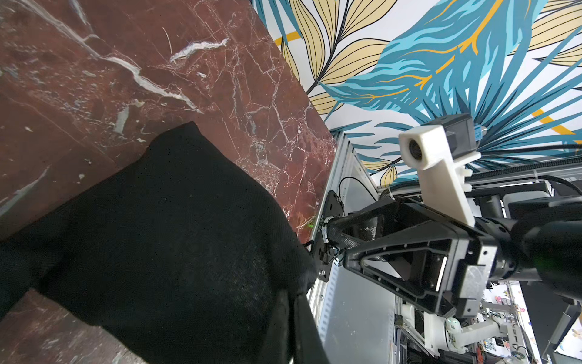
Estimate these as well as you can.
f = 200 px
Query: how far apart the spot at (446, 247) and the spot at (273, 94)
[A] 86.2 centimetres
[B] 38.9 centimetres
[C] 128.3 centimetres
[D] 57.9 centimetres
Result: B
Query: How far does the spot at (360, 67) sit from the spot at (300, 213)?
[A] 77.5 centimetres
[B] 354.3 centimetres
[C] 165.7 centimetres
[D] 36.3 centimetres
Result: D
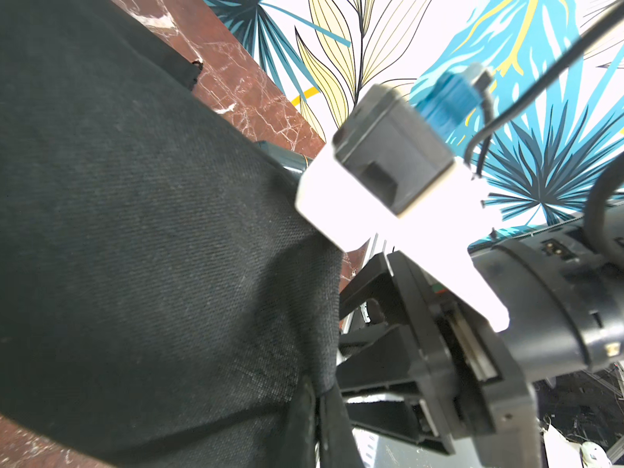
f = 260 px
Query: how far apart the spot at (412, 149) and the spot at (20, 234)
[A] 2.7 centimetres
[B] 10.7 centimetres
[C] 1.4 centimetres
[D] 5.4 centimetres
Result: B
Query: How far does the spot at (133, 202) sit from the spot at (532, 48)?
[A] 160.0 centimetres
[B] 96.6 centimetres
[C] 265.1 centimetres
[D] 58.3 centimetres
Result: D
